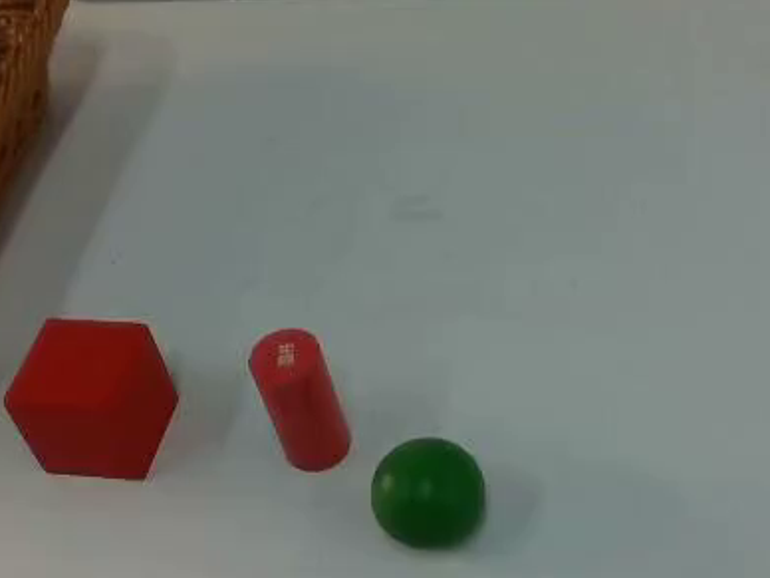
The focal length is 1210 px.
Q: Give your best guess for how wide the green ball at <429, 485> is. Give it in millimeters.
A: My estimate is 42 millimeters.
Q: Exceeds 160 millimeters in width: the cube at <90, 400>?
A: No
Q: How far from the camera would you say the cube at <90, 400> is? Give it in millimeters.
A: That's 484 millimeters.
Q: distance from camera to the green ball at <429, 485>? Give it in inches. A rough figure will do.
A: About 18 inches.
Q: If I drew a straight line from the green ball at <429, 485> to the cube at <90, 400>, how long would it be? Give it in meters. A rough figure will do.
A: 0.14 meters or so.
